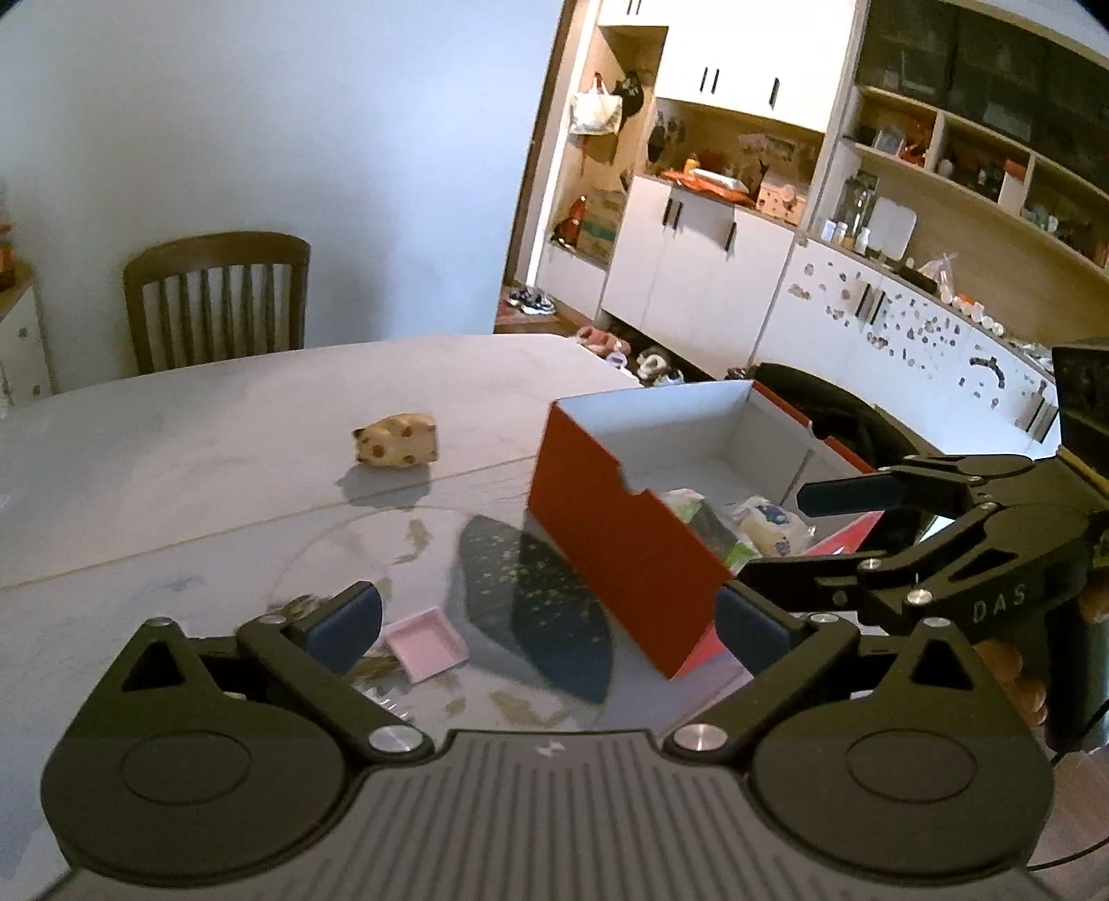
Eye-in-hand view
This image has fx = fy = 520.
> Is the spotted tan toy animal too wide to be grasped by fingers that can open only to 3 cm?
Yes.
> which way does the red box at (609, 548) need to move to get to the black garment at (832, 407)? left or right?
Right.
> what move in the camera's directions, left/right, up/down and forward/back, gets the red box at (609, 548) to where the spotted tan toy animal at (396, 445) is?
17.6 cm left; 7.7 cm up; 6.2 cm forward.
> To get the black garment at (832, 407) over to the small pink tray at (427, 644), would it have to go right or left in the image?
Left.
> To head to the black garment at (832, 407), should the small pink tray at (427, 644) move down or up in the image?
Up.
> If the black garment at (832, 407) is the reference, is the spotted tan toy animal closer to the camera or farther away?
Closer.
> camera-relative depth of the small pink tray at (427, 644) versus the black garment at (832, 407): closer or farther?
Closer.
